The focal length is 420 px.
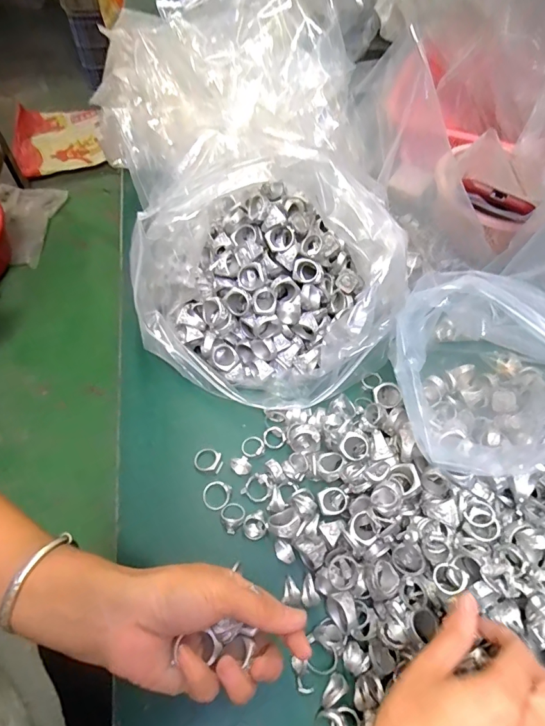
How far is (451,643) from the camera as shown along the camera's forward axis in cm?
24.9

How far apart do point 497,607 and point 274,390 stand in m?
0.253

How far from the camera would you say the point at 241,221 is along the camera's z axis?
1.347 ft

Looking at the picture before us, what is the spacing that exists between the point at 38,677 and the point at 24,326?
3.617 feet

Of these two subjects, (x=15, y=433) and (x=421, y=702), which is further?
(x=15, y=433)

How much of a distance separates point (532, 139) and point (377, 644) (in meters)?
0.568

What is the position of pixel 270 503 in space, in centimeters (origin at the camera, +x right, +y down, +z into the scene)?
(-0.2, 12.4, 37.2)

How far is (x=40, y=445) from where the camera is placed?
1.126 m

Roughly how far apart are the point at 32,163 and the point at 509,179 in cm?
160.1

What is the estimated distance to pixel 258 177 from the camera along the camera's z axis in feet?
1.191

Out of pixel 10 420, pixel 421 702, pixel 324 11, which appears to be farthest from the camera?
pixel 10 420

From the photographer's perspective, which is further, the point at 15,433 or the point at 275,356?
the point at 15,433

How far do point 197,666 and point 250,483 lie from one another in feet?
0.512

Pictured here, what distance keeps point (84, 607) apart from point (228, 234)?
0.325 metres

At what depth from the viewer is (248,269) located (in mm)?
404

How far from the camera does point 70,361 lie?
124.2cm

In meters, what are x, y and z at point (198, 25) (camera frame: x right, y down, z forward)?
(-0.106, -0.481, 0.601)

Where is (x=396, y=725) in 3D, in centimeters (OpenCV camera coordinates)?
(6.5, 19.0, 22.1)

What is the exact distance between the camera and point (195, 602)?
24.7cm

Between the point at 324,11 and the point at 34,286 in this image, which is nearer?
the point at 324,11

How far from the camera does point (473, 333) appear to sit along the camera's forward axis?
18.55 inches

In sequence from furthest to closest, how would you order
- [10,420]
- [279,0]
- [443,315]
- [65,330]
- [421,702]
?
1. [65,330]
2. [10,420]
3. [279,0]
4. [443,315]
5. [421,702]

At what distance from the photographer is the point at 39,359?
4.019ft
